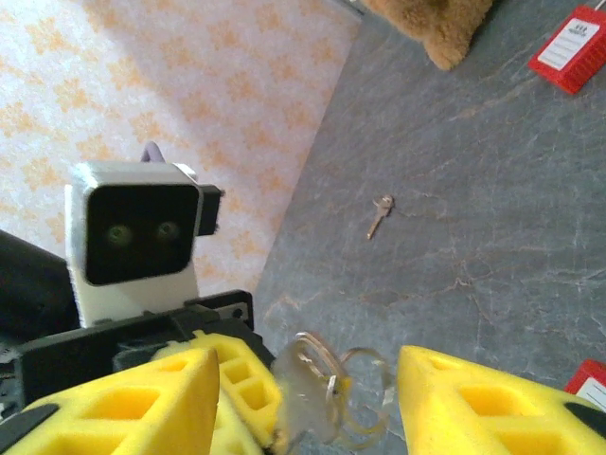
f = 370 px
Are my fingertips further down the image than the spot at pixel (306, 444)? No.
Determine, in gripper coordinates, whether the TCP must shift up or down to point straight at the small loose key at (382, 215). Down.
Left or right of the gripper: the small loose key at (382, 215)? Right.
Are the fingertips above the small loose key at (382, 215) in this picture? No.
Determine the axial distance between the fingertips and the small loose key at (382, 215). ~30 cm.
